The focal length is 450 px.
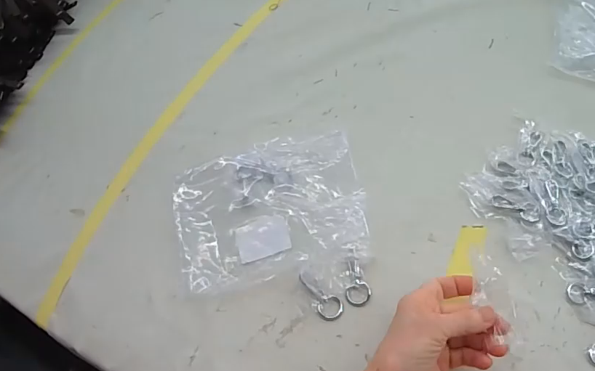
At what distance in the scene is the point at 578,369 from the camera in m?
0.301

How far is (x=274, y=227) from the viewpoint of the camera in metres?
0.416

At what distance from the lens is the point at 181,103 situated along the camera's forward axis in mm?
533

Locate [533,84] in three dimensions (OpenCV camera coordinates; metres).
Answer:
(0.269, -0.133, 0.472)

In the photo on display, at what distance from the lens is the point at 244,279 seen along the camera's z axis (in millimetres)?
389

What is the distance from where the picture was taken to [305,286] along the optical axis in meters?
0.367

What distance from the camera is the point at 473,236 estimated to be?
381 millimetres

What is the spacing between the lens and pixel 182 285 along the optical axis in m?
0.397

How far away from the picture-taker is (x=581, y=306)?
328 millimetres

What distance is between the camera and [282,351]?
0.356m
